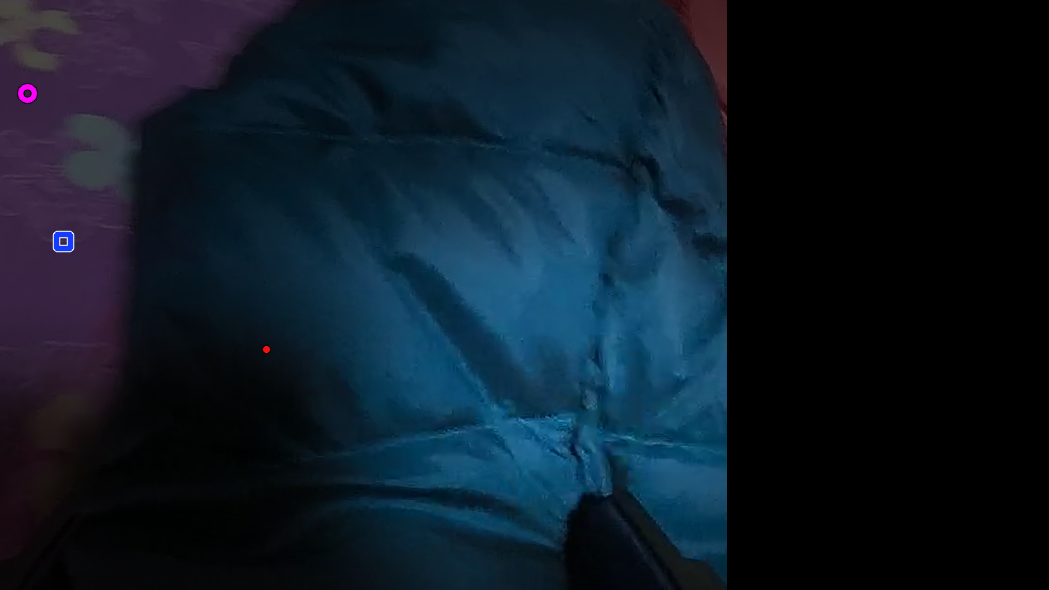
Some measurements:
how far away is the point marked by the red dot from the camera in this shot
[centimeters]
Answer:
Around 10.5 cm.
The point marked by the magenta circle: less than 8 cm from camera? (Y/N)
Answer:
N.
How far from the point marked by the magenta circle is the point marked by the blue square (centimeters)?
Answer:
Around 6.3 cm.
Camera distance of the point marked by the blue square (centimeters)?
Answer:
Around 14.2 cm.
